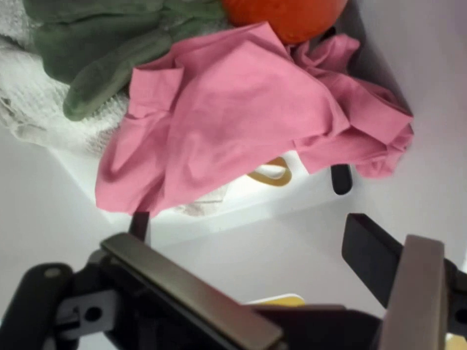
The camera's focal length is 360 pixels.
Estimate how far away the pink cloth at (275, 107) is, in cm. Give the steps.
Real size ≈ 17.8 cm
Opposite edges: (112, 136), (386, 89)
Apparent size = sqrt((386 - 112)^2 + (136 - 89)^2) = 278 px
Depth = focal length * real size / apparent size = 360 * 17.8 / 278 = 23.1 cm
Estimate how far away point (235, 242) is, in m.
0.413
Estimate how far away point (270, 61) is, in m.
0.211
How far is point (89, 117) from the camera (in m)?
0.234
